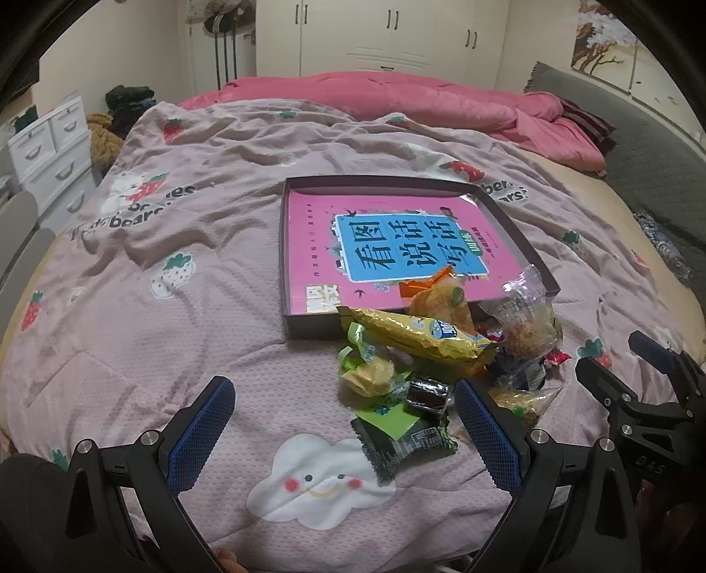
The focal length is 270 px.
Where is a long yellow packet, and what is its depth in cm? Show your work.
Location: (432, 339)
Edges: (410, 353), (419, 317)
Apparent span = √((419 − 410)² + (353 − 317)²) = 37 px
Physical span ≈ 2.6 cm
Distance from the camera = focal length × physical span / apparent span = 270 × 2.6 / 37 = 19.0 cm
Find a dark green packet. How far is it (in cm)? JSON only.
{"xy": [386, 452], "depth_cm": 16.2}
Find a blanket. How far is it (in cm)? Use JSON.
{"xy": [158, 297], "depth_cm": 22.8}
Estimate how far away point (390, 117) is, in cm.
53.4
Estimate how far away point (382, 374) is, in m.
0.18
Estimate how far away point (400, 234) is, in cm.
31.5
